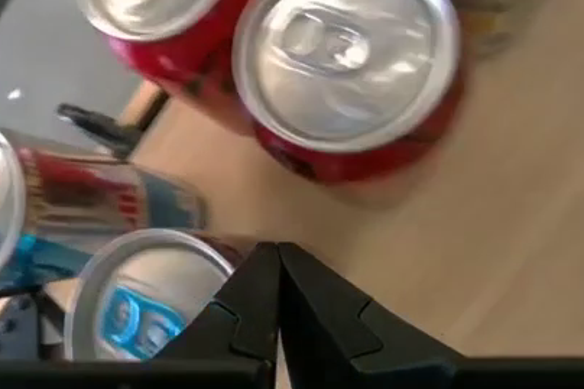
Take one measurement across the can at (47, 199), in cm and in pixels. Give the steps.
Actual size ≈ 4.6 cm
Edge pixels: (42, 139), (55, 280)
Size in pixels = √((55 − 42)² + (280 − 139)²) = 142 px
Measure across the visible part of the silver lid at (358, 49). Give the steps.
Actual size ≈ 5.5 cm
Edge pixels: (234, 49), (457, 49)
Size in pixels = 457 − 234 = 223 px
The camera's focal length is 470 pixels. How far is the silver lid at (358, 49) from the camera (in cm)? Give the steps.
Depth = focal length × actual size / size in pixels = 470 × 5.5 / 223 = 11.6 cm
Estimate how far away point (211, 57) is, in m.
0.15
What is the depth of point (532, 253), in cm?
20.3
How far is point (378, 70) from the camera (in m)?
0.11
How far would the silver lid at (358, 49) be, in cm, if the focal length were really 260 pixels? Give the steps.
Depth = focal length × actual size / size in pixels = 260 × 5.5 / 223 = 6.4 cm
